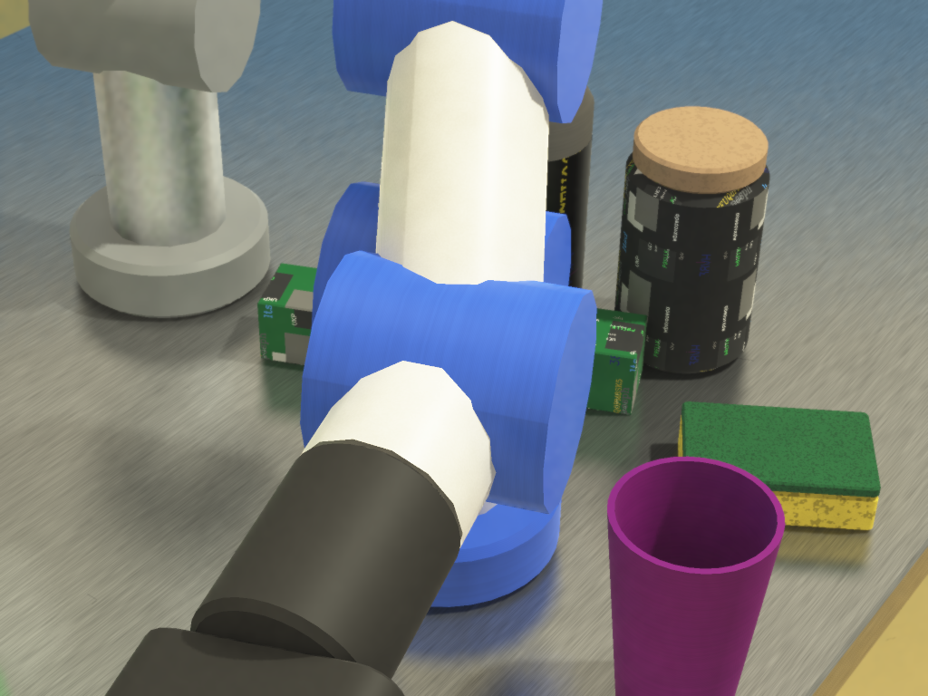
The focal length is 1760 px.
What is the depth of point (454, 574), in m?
0.79
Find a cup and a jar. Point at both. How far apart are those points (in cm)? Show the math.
Cup: pixel (683, 606), depth ~ 68.5 cm
Jar: pixel (692, 235), depth ~ 89.8 cm
Offset across the image ~ 16.1 cm
Depth offset = 89.8 - 68.5 = 21.3 cm
Straight-line distance = sqrt(offset across the image**2 + depth offset**2) = sqrt(16.1**2 + 21.3**2) = 26.7 cm
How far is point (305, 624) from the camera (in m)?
0.55
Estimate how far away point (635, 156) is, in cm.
90.6
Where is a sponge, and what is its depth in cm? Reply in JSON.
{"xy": [793, 458], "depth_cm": 85.6}
